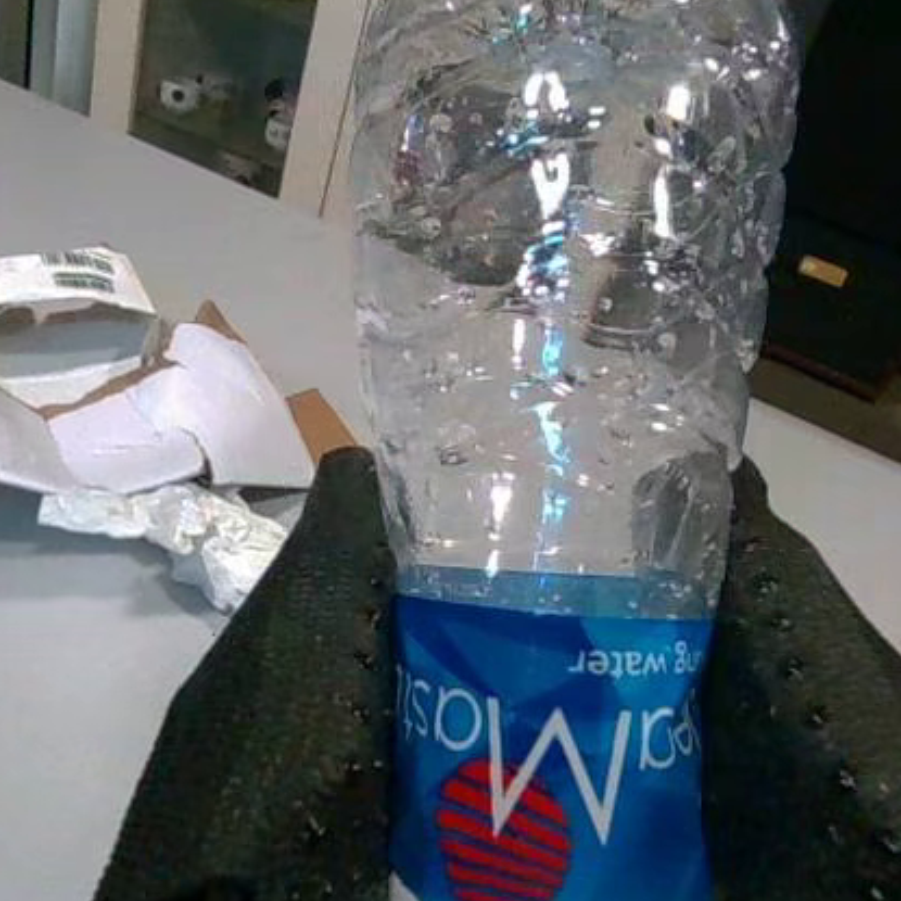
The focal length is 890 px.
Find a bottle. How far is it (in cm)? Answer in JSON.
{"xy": [576, 79], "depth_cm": 7.6}
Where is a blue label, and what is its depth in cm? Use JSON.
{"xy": [548, 730], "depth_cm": 6.3}
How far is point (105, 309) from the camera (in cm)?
38.3
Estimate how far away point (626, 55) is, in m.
0.077
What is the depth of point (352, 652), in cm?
6.2
